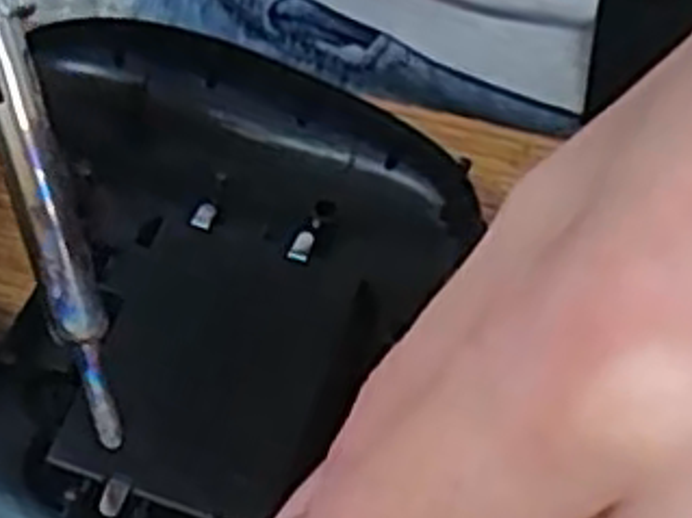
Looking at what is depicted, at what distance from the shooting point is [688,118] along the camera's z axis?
0.394 feet

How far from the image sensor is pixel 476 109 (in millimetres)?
318

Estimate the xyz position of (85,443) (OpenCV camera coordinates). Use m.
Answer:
(-0.039, 0.028, 0.177)

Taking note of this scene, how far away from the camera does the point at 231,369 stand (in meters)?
0.192

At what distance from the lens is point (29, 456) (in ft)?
0.593

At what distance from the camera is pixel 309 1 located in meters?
0.324

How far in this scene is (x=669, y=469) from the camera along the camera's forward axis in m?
0.103

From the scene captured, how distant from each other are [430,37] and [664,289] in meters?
0.216

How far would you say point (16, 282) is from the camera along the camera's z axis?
0.208m

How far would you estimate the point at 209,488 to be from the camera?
0.580 ft

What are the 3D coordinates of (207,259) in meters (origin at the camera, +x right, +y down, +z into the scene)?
(-0.024, 0.000, 0.202)

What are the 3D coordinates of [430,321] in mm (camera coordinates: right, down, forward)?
(10, 8, 155)

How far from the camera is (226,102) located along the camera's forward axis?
23.0cm

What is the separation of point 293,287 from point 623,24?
0.133 metres
